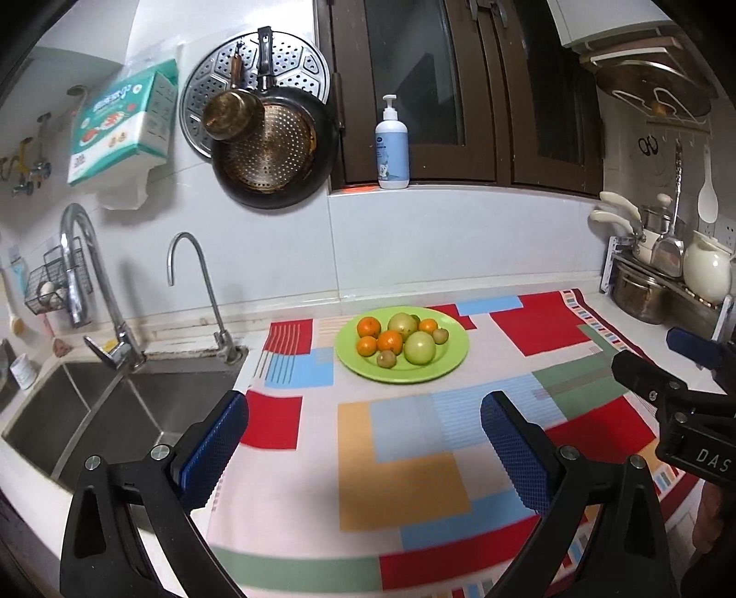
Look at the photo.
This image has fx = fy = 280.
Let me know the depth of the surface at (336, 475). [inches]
approx. 10.4 in
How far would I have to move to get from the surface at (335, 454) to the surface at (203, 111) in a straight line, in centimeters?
approx. 51.3 cm
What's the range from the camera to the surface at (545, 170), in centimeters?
approx. 52.3 cm
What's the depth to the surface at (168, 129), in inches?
approx. 13.5 in
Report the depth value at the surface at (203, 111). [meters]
approx. 0.296 m
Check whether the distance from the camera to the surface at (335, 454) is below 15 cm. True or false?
false
